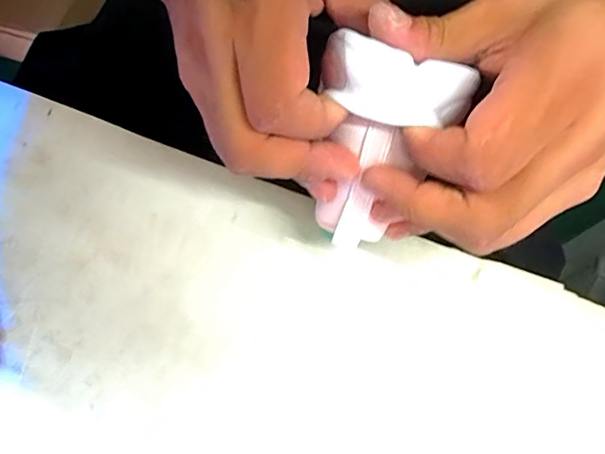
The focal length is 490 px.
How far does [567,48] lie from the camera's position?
182 mm

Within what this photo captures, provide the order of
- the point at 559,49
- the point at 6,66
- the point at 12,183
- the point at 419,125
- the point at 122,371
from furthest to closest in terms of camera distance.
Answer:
the point at 6,66 → the point at 12,183 → the point at 122,371 → the point at 419,125 → the point at 559,49

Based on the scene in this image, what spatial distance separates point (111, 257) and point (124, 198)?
0.04 metres

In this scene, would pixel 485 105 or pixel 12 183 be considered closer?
pixel 485 105

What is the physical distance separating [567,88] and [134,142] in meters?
0.24

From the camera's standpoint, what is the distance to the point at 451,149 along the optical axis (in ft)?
0.63

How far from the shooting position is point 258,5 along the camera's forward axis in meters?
0.18

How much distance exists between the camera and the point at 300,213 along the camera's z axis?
30.4 centimetres

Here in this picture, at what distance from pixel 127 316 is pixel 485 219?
0.632ft

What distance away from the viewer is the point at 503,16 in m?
0.21

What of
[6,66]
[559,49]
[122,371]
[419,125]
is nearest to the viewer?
[559,49]

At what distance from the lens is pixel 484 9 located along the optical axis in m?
0.21

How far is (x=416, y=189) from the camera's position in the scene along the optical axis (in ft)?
0.69

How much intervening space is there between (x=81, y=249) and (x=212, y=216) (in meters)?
0.08

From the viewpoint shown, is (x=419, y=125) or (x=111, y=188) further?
(x=111, y=188)

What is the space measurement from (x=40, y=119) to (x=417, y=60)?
0.24 metres

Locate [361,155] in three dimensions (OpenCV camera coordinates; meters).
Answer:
(0.027, -0.033, 0.226)

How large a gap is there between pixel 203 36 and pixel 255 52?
0.03m

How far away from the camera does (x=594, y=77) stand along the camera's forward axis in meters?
0.18

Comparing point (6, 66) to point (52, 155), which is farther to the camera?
point (6, 66)

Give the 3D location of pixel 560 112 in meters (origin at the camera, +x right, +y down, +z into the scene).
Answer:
(0.092, -0.041, 0.182)

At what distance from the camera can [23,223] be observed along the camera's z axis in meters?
0.28

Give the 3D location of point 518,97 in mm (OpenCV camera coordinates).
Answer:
(77, -46, 181)
